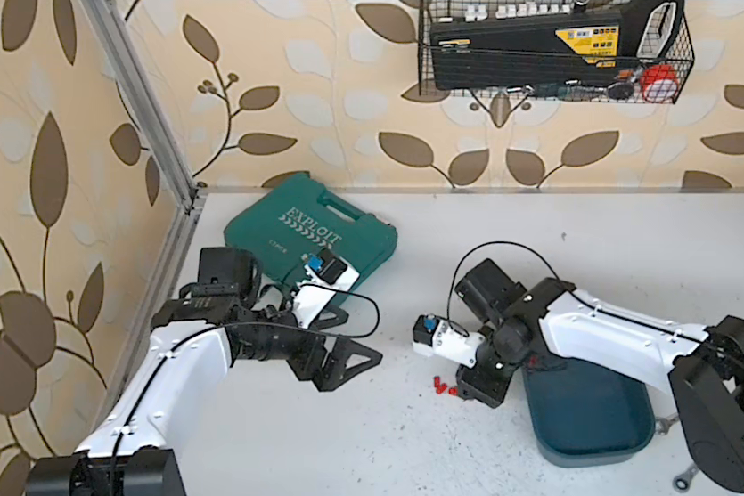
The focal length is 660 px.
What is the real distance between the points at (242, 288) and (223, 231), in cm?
42.0
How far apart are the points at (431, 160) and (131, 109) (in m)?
0.51
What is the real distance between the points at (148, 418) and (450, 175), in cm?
83.1
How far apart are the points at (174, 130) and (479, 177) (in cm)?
55.7
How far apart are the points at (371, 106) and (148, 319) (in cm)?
52.3
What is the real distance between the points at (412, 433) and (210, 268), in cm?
38.9
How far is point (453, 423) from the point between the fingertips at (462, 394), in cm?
4.3
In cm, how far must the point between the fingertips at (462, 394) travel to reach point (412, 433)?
8.9
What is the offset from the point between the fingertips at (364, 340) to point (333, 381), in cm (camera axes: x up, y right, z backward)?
-3.5, -2.3, 9.3
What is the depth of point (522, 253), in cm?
82.1
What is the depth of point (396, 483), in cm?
89.1
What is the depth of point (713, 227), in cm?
117.9
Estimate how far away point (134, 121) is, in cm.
111.0
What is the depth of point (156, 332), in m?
0.60
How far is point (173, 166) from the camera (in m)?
1.20
